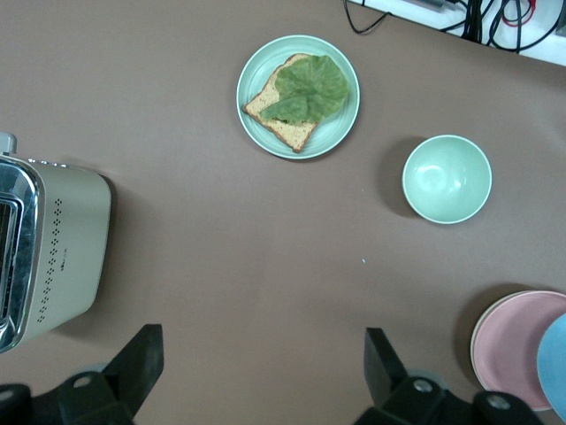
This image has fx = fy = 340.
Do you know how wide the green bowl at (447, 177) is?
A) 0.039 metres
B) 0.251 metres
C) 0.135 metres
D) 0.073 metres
C
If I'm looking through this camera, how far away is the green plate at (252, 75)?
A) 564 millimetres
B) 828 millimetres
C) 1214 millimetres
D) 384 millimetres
A
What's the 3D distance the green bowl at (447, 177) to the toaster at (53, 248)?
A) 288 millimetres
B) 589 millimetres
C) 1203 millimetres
B
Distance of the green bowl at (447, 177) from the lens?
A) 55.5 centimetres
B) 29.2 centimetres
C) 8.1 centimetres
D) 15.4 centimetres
A
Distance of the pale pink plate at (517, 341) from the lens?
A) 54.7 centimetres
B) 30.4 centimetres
A
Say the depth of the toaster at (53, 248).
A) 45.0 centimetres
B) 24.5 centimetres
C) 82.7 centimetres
A
